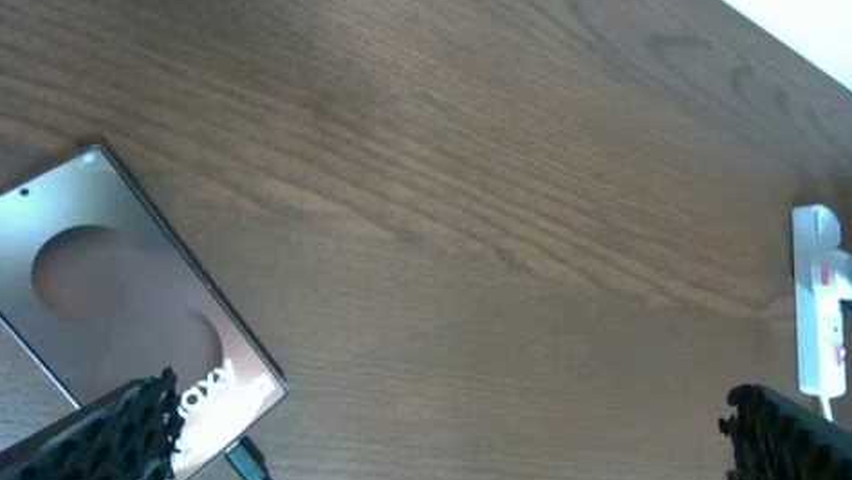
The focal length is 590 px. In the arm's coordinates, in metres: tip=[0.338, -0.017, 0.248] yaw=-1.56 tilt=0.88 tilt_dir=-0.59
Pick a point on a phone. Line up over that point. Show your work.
Phone: at (67, 251)
Spot straight below the gripper: (186, 366)
Offset right in the picture ≈ -0.057 m
Offset up in the picture ≈ 0.053 m
Picture right, in the arm's axes = (cos(yaw), sin(yaw)) = (cos(-1.56), sin(-1.56)) = (0.011, -1.000)
Picture up, in the arm's axes = (-sin(yaw), cos(yaw)) = (1.000, 0.011)
Move = offset right * picture right + offset up * picture up = -0.057 * (0.011, -1.000) + 0.053 * (1.000, 0.011) = (0.052, 0.058) m
New position = tip + move = (0.338, -0.017) + (0.052, 0.058) = (0.390, 0.041) m
Length of the move = sqrt(0.052^2 + 0.058^2) = 0.078 m
Lined up already (within 0.02 m)? 0.078 >= 0.02, so no
